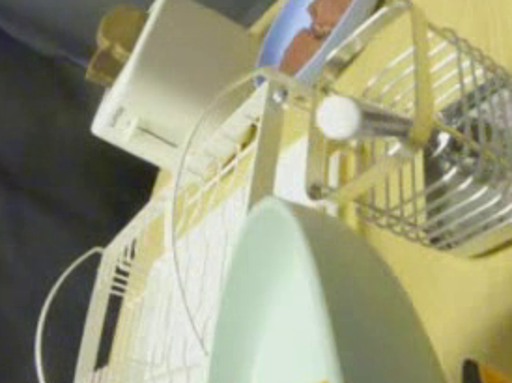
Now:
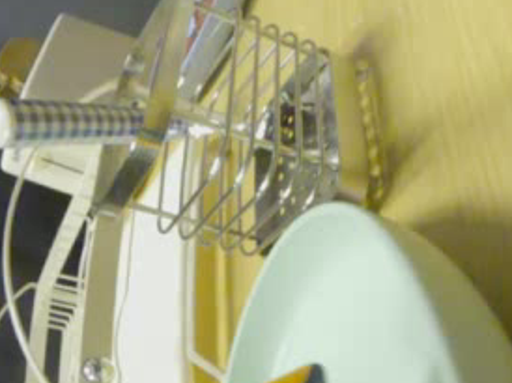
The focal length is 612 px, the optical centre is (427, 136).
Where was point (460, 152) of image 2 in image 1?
out of view
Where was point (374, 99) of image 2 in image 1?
out of view
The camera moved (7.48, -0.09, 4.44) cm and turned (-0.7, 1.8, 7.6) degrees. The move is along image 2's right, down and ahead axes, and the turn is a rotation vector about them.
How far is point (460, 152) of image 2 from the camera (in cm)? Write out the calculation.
Same point in image 1: out of view, so can't triangulate
Depth by eye ≈ 21.4 cm
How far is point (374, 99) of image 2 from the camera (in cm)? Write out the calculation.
Same point in image 1: out of view, so can't triangulate
Depth by eye ≈ 27.1 cm
